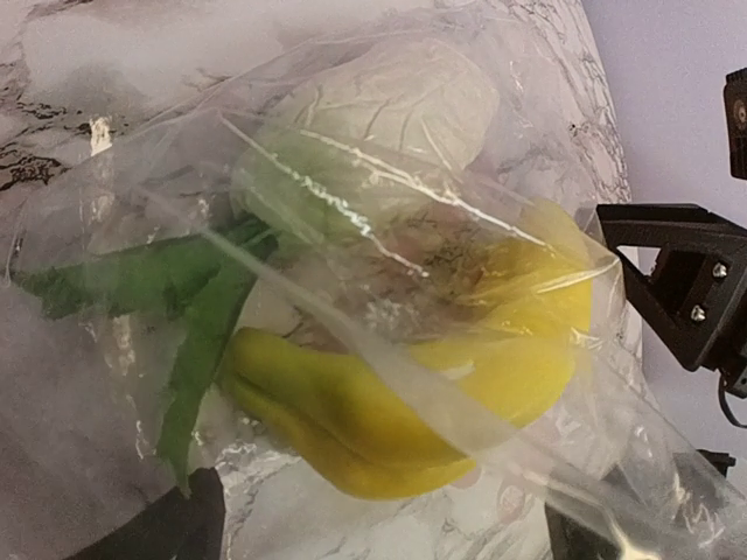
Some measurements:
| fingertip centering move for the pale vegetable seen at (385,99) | right by 0 mm / up by 93 mm |
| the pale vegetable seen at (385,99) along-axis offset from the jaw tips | 54 mm |
